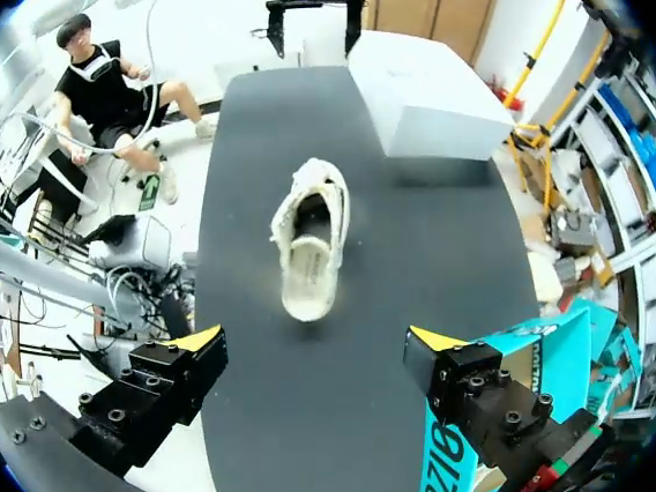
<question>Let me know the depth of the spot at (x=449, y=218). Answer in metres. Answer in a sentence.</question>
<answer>The distance between the lens and the spot at (x=449, y=218) is 0.433 m.</answer>
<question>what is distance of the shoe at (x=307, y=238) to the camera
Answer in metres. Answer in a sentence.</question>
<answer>The camera is separated from the shoe at (x=307, y=238) by 0.333 m.</answer>
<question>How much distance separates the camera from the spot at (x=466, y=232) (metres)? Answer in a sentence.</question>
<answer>The distance from the camera to the spot at (x=466, y=232) is 0.424 m.</answer>
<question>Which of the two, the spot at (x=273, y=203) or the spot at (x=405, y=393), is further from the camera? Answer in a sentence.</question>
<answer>Of the pair the spot at (x=273, y=203) and the spot at (x=405, y=393), the one farther out is the spot at (x=273, y=203).</answer>
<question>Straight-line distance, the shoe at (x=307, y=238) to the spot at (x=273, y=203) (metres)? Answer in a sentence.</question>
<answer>The vector from the shoe at (x=307, y=238) to the spot at (x=273, y=203) has a length of 0.132 m.</answer>
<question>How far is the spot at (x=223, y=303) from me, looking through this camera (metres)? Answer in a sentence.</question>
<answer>The camera is separated from the spot at (x=223, y=303) by 0.360 m.</answer>
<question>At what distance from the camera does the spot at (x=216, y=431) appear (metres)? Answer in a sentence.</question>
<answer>The range from the camera to the spot at (x=216, y=431) is 0.282 m.</answer>
